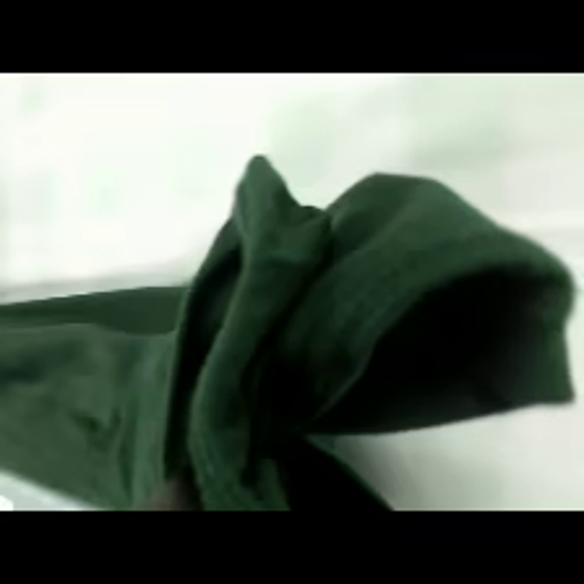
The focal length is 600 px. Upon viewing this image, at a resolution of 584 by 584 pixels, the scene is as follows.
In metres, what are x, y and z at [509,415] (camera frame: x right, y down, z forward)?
(0.100, 0.036, 0.233)

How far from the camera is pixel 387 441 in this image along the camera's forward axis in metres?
0.269

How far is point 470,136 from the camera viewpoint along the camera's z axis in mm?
231

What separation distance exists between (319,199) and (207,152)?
8.0 cm

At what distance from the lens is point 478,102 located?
22.8 cm

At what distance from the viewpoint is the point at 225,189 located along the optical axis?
0.321m

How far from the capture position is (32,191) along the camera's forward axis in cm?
45.0

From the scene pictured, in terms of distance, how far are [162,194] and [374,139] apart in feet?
0.467

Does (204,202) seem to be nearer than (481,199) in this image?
No

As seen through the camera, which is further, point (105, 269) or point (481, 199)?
point (105, 269)

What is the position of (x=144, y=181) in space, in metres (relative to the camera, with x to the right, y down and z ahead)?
(-0.066, -0.087, 0.363)

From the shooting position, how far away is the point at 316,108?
0.906 ft

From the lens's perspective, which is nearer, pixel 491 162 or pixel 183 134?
pixel 491 162

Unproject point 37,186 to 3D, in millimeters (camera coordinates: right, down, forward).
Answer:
(-160, -103, 445)

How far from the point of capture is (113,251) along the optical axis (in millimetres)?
391

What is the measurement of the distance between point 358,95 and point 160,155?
13.5cm

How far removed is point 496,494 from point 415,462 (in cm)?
3.5

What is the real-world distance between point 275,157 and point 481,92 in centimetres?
10.3

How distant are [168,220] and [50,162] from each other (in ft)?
0.439

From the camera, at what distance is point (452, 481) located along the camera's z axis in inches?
9.94

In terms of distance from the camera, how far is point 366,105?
0.259 meters
